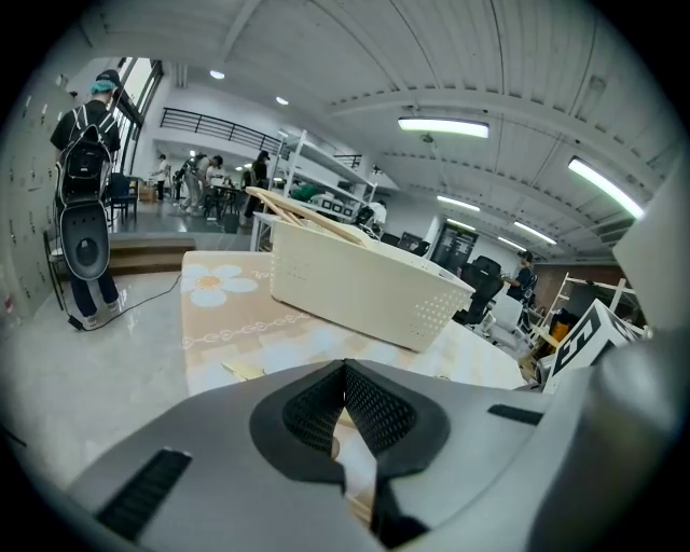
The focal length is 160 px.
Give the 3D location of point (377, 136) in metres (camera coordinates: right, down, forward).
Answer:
(0.716, -2.981, 2.752)

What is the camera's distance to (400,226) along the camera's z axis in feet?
17.102

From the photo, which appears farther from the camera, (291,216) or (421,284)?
(291,216)

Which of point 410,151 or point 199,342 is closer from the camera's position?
point 199,342

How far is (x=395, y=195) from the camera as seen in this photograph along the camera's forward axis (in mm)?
5133

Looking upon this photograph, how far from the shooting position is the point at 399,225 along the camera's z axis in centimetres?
522.9

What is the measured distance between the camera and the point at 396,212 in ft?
17.094

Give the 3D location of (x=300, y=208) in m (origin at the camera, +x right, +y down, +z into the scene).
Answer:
(-0.086, -0.139, 0.305)

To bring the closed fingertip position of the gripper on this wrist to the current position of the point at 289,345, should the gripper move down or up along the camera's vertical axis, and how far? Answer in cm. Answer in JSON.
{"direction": "down", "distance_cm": 4.0}

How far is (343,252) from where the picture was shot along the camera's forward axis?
0.229m

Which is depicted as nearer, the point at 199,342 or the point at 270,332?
the point at 199,342

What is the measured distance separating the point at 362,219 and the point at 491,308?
2285 mm

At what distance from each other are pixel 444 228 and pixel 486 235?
142.7 centimetres

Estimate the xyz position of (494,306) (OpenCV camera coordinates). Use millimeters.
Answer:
(2184, 413, 1859)

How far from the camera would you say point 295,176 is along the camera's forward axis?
221.1 centimetres

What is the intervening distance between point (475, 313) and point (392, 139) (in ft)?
11.493

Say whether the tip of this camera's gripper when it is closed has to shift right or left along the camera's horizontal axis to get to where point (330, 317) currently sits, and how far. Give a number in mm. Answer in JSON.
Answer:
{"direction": "left", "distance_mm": 31}

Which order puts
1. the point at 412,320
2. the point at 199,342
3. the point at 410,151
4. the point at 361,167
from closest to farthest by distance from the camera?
the point at 199,342 < the point at 412,320 < the point at 410,151 < the point at 361,167

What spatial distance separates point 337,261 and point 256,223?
2037mm

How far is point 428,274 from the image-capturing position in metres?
0.215

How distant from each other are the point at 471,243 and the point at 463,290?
5.953 m

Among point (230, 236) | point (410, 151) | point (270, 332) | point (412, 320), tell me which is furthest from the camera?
point (410, 151)

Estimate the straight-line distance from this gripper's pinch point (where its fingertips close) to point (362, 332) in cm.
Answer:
17.1

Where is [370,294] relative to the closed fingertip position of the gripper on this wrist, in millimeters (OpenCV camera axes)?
(32, -28, 135)

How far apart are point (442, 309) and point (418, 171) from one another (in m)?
4.850

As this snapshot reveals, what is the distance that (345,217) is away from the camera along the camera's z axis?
317.9cm

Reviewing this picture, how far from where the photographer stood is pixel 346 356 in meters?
0.224
